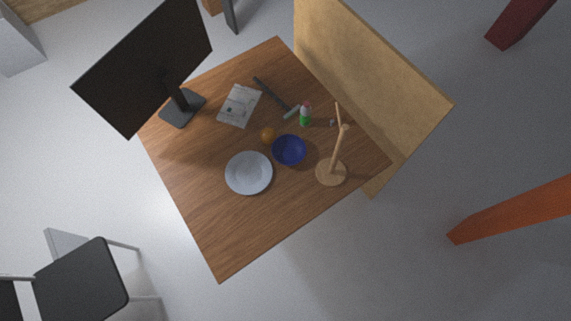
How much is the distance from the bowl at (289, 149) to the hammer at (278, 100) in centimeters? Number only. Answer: 28
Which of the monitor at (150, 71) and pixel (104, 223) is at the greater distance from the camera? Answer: pixel (104, 223)
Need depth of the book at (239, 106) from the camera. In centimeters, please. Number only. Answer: 153
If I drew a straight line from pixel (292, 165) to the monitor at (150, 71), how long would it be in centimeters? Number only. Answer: 73
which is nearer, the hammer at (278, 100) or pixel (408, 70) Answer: pixel (408, 70)
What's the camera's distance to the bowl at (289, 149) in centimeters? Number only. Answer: 144
